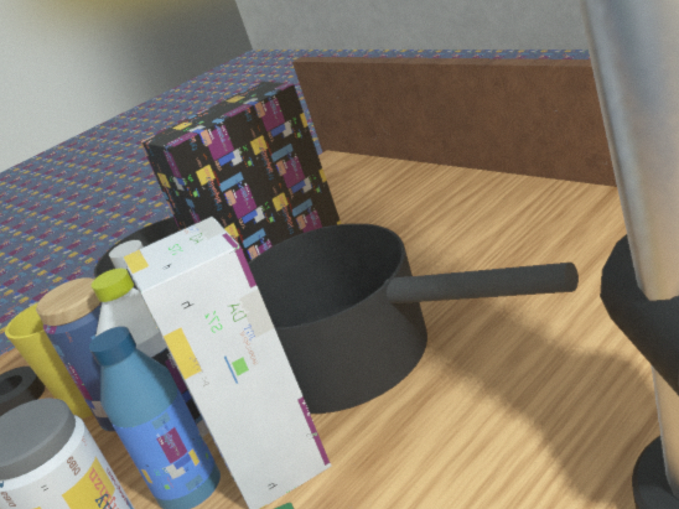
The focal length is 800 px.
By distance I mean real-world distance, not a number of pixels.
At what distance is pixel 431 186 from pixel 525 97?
0.18m

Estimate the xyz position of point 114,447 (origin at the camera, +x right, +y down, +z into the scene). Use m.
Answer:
(-0.203, 0.176, 0.756)

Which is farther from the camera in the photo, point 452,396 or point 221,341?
point 452,396

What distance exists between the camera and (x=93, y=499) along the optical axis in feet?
1.94

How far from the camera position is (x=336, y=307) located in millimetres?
839

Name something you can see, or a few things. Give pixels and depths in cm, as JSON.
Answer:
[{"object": "bottle", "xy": [154, 422], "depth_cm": 61.4}, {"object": "jar", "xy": [53, 479], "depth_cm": 56.7}, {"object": "box", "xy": [229, 359], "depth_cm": 57.3}]

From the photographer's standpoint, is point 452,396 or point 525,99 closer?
point 452,396

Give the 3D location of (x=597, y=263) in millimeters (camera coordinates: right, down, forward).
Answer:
(256, 9, 770)

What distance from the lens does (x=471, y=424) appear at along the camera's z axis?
24.96 inches

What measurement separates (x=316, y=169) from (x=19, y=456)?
0.44 meters

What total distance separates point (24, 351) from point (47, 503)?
0.761 feet

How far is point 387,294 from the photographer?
0.67m

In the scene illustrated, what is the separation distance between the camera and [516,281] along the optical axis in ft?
1.91

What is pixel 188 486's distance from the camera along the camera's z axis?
645mm

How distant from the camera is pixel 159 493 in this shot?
2.127 ft

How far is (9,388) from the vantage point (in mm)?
893

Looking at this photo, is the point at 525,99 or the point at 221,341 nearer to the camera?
the point at 221,341

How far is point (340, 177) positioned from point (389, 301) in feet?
1.62
